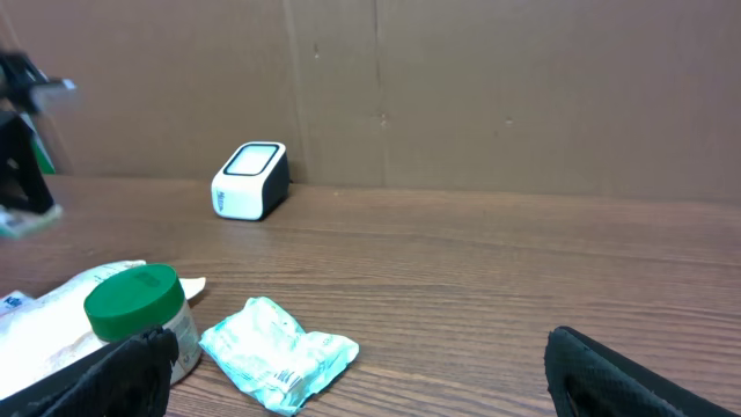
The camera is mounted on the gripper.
If the box drawn around the teal packet at <279, 360> is expanded until it covers the green-lidded jar too, which vertical edge of the box stays where it was, the left or right one? right
If some code reports x(the green-lidded jar) < x(the teal packet at <279, 360>) for this photo, which way across the image, left or right, does its x-axis run? right
